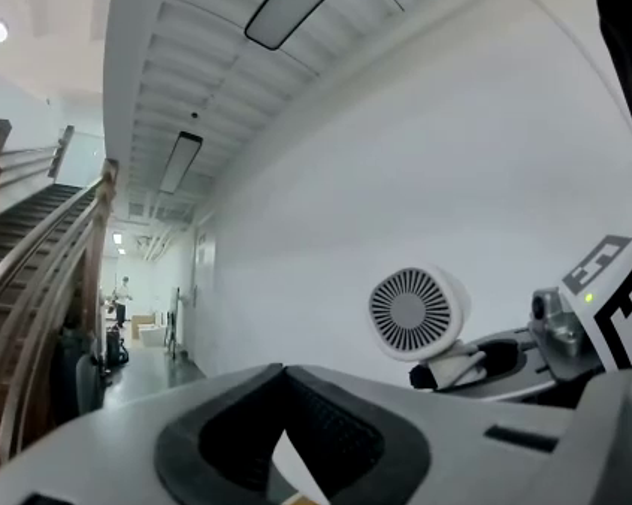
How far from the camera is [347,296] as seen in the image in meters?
1.12

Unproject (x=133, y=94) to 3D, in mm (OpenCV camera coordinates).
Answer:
(-1416, -1306, 1249)

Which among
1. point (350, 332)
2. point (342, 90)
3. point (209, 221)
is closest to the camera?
point (350, 332)

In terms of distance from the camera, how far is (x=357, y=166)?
1.17m

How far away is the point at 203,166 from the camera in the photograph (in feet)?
9.13

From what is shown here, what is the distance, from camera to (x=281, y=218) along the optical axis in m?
1.63

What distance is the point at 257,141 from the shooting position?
6.880 ft

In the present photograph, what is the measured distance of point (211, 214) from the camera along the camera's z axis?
2.90 m

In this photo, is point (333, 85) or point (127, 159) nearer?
point (333, 85)

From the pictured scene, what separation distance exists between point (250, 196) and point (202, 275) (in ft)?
4.98

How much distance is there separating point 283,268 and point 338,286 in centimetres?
51.0

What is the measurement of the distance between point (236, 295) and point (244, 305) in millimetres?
177

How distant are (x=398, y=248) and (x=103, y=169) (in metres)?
2.67

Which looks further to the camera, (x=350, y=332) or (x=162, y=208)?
(x=162, y=208)

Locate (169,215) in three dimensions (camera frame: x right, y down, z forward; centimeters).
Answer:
(-270.7, -70.8, 364.8)

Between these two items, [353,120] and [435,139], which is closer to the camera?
[435,139]

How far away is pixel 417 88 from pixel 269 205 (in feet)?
4.19

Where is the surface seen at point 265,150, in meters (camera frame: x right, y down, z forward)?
(-0.452, -0.954, 1.948)

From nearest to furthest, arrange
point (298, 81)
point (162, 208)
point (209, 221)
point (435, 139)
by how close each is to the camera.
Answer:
point (435, 139), point (298, 81), point (209, 221), point (162, 208)

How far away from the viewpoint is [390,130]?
3.394 ft

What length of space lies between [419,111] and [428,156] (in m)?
0.24

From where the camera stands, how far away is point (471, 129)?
30.18 inches

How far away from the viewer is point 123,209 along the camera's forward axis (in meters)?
3.12
